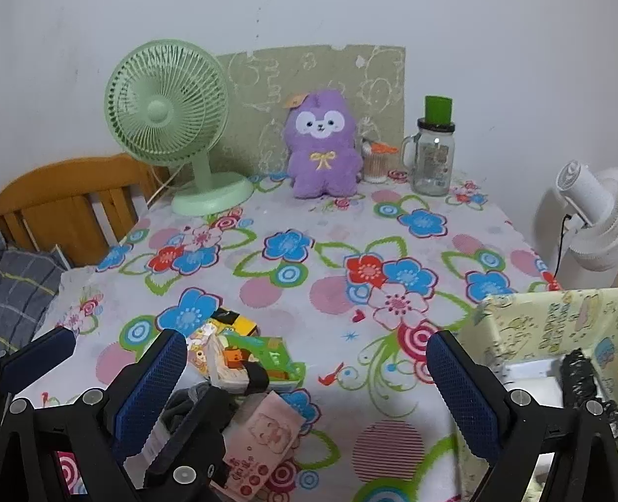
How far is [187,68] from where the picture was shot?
353 millimetres

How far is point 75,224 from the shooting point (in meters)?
0.732

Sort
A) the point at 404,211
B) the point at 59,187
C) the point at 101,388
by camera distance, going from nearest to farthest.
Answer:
1. the point at 101,388
2. the point at 404,211
3. the point at 59,187

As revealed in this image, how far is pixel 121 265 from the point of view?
41.9 centimetres

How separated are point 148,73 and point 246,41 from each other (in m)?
0.256

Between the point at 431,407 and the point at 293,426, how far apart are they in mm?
118

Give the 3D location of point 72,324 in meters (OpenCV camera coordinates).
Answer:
(-0.324, 0.103, 0.314)

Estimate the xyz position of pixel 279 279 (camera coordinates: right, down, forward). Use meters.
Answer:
(-0.036, 0.036, 0.375)

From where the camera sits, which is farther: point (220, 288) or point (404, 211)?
point (404, 211)

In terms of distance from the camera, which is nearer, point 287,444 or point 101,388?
point 287,444

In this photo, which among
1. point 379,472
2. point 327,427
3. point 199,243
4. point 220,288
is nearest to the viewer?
point 379,472

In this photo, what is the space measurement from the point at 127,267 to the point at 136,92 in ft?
0.899

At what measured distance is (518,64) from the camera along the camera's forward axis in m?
0.473

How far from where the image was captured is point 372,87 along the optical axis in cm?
55.5

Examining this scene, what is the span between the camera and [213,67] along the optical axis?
370mm

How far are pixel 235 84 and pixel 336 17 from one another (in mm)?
255

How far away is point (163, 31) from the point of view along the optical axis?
0.476m

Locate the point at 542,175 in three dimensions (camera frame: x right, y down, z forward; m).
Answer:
(0.633, -0.204, 0.623)

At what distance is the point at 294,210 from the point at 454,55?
0.482m

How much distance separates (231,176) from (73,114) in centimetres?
50.8

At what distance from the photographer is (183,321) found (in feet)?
1.060

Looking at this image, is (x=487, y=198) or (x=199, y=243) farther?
(x=487, y=198)

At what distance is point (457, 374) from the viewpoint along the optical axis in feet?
0.280
